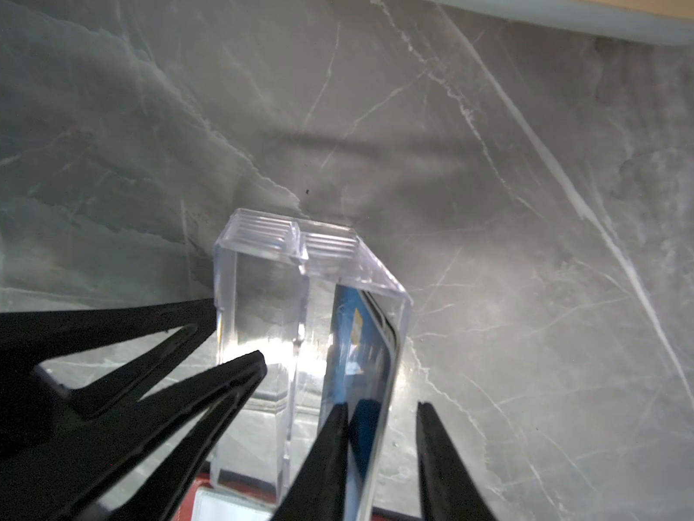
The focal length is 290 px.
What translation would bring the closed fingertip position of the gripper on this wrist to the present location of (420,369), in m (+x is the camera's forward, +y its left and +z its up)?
(0.064, -0.031, -0.008)

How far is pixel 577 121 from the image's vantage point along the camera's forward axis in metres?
0.12

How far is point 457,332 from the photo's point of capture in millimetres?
151

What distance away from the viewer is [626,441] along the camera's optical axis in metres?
0.15

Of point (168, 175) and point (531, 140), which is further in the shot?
point (168, 175)

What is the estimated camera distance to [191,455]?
0.12 metres

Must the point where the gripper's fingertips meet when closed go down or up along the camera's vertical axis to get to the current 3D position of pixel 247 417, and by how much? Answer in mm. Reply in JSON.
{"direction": "down", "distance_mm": 37}

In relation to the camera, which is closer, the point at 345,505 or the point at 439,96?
the point at 345,505

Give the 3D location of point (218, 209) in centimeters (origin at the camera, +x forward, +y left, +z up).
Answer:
(14.9, 6.1, 2.3)

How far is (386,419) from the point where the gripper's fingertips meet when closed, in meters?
0.02

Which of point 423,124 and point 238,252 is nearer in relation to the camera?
point 423,124

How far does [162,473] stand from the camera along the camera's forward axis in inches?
4.45

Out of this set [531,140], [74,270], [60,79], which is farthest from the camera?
[74,270]

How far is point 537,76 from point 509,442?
0.18 meters

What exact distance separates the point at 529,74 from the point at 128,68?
6.87 inches

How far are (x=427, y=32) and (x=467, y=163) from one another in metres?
0.05

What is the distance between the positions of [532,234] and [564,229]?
16 mm

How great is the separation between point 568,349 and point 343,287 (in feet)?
0.41

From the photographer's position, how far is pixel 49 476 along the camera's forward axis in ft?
0.27

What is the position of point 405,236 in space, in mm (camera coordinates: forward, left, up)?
(141, -30, 11)

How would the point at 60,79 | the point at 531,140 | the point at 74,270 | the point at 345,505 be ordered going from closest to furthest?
the point at 345,505 < the point at 531,140 < the point at 60,79 < the point at 74,270

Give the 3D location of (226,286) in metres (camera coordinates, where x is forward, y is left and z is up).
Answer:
(0.156, 0.060, -0.012)

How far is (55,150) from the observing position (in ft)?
0.50

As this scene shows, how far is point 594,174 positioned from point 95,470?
202mm

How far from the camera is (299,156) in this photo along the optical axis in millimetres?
137

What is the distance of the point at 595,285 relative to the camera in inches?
5.32

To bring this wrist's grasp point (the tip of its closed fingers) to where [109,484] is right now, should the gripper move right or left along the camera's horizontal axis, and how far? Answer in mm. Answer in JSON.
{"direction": "left", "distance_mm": 73}
